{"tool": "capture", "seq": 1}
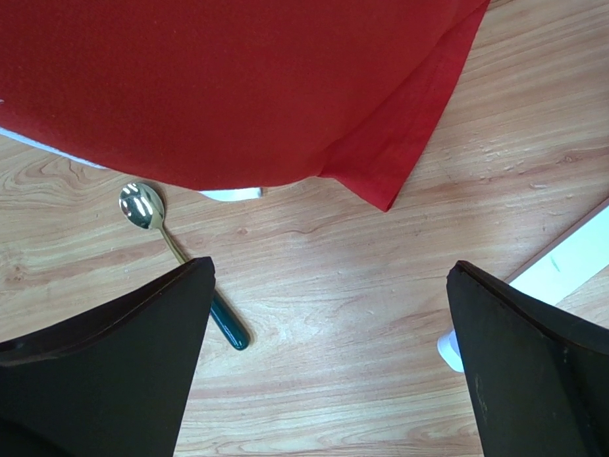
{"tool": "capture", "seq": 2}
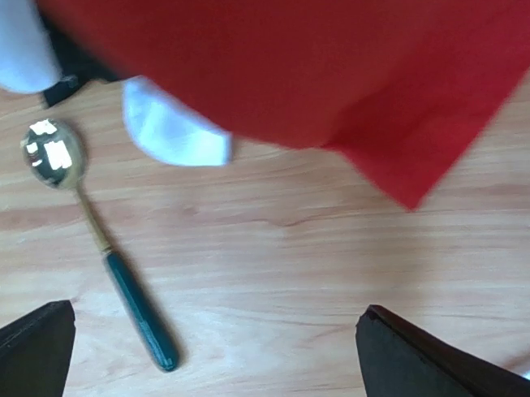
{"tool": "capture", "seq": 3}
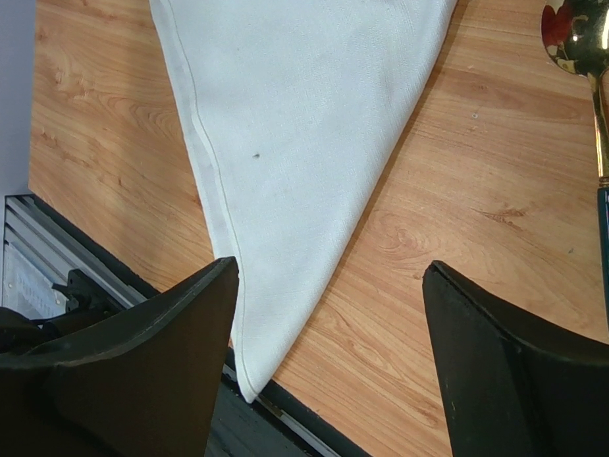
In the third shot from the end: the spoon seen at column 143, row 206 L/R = Left
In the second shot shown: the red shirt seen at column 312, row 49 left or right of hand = Right
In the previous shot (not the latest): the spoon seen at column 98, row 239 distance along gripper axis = 147 mm
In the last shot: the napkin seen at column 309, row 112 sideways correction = 14 mm to the left
